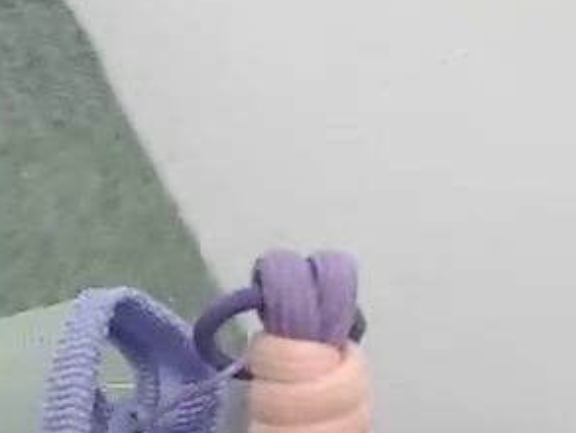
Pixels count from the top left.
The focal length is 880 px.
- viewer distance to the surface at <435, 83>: 41.6 cm
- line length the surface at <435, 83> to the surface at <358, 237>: 9.0 cm
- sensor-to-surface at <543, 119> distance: 38.8 cm
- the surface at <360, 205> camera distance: 45.5 cm
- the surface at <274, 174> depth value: 48.2 cm
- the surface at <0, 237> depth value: 43.7 cm
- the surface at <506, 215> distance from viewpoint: 40.9 cm
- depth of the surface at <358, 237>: 46.0 cm
